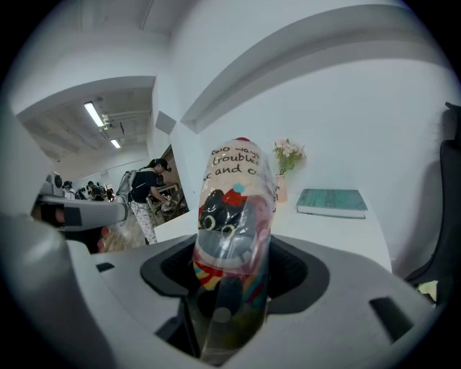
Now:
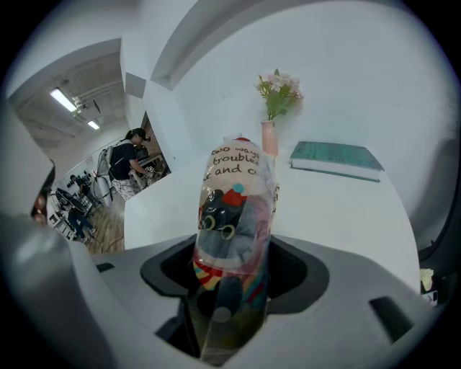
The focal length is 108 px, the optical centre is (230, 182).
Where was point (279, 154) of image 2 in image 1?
[287, 200]
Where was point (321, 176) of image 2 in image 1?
[319, 218]
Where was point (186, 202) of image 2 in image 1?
hidden
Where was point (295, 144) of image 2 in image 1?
[301, 191]
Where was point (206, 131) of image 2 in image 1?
hidden
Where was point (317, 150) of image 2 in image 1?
[317, 198]
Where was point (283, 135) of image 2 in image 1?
[291, 183]
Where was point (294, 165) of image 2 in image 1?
[299, 210]
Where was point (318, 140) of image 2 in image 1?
[319, 188]
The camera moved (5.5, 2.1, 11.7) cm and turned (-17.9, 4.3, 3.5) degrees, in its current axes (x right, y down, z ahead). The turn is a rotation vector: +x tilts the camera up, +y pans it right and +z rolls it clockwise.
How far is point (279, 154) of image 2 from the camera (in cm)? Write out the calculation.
In image 1: (287, 200)
Lens distortion: small
Without the rotation = (287, 200) rotated by (17.9, -4.3, -3.5) degrees = (277, 163)
Parallax in y = 163 - 154 = 9 px, too small to triangulate
Depth by eye ≈ 39.0 cm
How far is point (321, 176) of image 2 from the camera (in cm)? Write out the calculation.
In image 1: (319, 218)
Lens distortion: too large to triangulate
Depth by eye ≈ 22.5 cm
